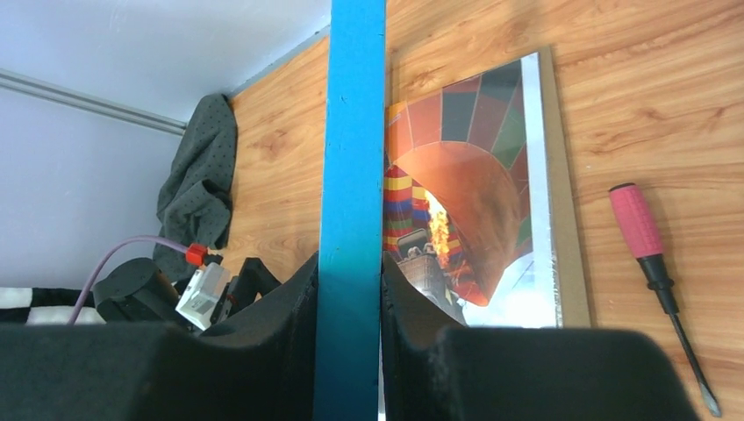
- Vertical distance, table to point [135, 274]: 21.7 centimetres
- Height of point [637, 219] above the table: 2.1 centimetres
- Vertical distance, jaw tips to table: 24.3 centimetres
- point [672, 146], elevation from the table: 0.0 centimetres
